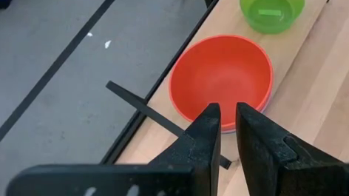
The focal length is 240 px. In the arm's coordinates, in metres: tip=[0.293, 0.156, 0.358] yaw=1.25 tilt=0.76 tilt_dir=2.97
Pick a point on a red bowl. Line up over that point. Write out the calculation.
Red bowl: at (222, 80)
Where the gripper would land: (243, 158)
Error right in the image ≈ -0.027 m
Error up in the image ≈ 0.116 m
Image right, in the arm's axes = (cos(yaw), sin(yaw)) = (cos(1.25), sin(1.25)) = (0.315, 0.949)
Image up, in the arm's axes = (-sin(yaw), cos(yaw)) = (-0.949, 0.315)
Move = error right * image right + error up * image up = -0.027 * (0.315, 0.949) + 0.116 * (-0.949, 0.315) = (-0.119, 0.011) m
New position = tip + move = (0.293, 0.156) + (-0.119, 0.011) = (0.174, 0.167) m
Distance to move = sqrt((-0.119)^2 + 0.011^2) = 0.120 m
Lined up before the move (within 0.02 m)? 0.120 >= 0.02, so no
